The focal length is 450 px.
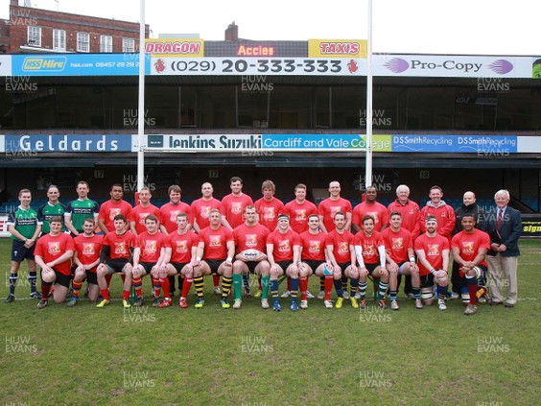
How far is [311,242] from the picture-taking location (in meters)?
7.10

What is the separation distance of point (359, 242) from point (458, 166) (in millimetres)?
13609

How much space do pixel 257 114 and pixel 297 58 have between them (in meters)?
3.93

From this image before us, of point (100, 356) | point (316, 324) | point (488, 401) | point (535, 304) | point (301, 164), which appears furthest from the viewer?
point (301, 164)

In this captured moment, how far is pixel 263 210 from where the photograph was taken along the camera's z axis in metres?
7.80

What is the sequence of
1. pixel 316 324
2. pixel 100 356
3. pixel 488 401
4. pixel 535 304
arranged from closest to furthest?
pixel 488 401 → pixel 100 356 → pixel 316 324 → pixel 535 304

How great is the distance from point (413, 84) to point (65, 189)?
677 inches

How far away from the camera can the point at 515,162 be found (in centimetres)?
1926

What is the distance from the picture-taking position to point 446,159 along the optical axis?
19787mm

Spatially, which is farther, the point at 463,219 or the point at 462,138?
the point at 462,138

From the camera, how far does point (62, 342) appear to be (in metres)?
5.29

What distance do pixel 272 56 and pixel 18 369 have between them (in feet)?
53.4

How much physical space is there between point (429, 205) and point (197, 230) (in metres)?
3.99

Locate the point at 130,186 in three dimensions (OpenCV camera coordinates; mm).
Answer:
(-6687, -782, 21526)

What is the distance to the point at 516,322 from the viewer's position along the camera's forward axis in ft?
20.2

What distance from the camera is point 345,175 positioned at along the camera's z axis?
21516mm

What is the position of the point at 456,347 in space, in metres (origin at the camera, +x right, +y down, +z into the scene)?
(2.13, 1.66, 5.20)

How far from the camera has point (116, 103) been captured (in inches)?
847

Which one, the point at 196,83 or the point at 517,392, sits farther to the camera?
the point at 196,83

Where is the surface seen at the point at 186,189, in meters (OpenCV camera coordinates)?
(-4.05, -0.65, 21.70)

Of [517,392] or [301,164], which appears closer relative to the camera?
[517,392]

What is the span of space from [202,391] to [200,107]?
1855 cm

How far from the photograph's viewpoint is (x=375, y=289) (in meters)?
7.19
